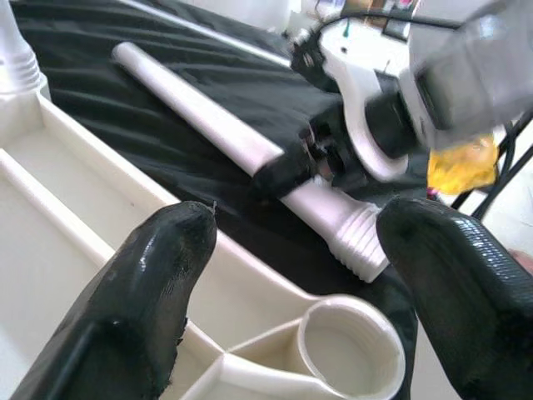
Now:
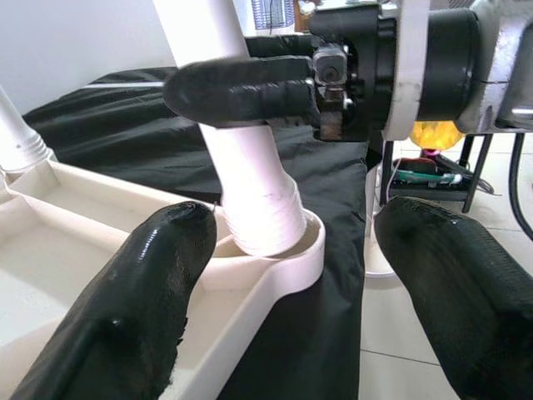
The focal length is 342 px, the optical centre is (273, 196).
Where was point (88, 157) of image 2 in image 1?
[89, 97]
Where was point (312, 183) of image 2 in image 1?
hidden
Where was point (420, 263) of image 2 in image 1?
on the gripper
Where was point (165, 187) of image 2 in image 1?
[183, 183]
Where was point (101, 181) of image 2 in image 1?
[105, 153]
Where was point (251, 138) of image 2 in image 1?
hidden
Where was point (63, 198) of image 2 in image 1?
[45, 153]
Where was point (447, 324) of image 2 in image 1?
on the gripper
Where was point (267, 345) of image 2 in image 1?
out of view
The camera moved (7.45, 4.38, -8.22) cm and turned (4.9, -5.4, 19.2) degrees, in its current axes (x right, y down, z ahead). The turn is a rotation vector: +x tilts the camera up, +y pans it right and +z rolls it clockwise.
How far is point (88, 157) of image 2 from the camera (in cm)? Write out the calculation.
Match in image 1: (89, 97)
Lens distortion: small
Corrected for the turn = (89, 97) rotated by (-4.9, 5.4, -19.2) degrees = (114, 188)
Parallax in y = 188 − 157 = 31 px
Pixels from centre = 188 − 196 = -8 px
Depth = (focal length × move down − pixels from centre × move ahead) / parallax = (342 × 4.38 − (-8) × (-8.22)) / 31 = (1497.96 − 65.76) / 31 = 1432.2 / 31 = 46.2 cm
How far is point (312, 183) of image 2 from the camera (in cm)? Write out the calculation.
Match in image 1: hidden, so can't triangulate
Depth by eye ≈ 36.0 cm
